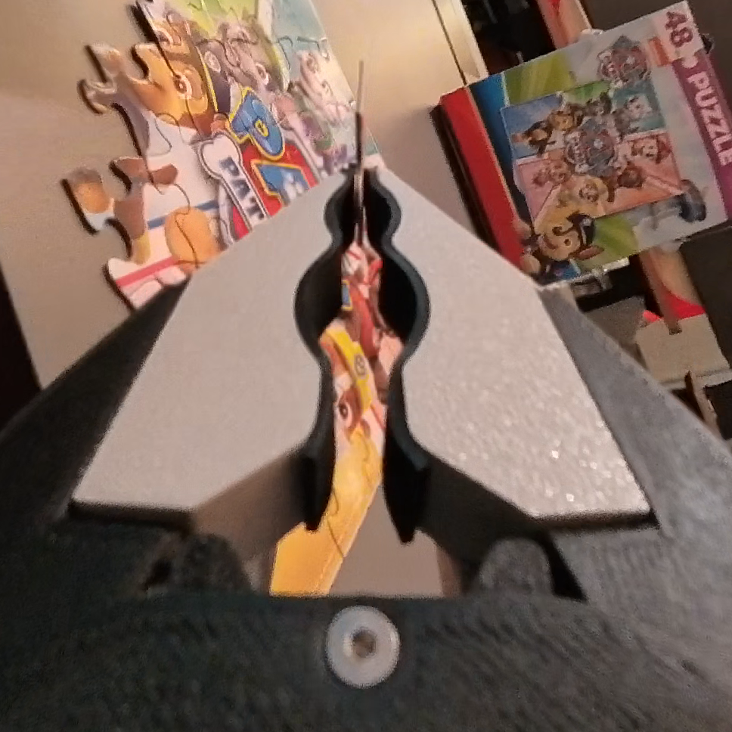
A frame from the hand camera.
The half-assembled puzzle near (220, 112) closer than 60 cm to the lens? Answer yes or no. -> yes
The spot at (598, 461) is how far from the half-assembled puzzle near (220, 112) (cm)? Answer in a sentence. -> Taking depth into account, the half-assembled puzzle near (220, 112) and the spot at (598, 461) are 20.8 cm apart.
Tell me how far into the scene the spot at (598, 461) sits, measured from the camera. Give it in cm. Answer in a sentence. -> Measured from the camera, the spot at (598, 461) is 7.3 cm away.
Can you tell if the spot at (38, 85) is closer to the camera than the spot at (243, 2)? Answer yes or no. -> yes
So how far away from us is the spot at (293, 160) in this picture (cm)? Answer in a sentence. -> The z-distance from the camera to the spot at (293, 160) is 26.6 cm.
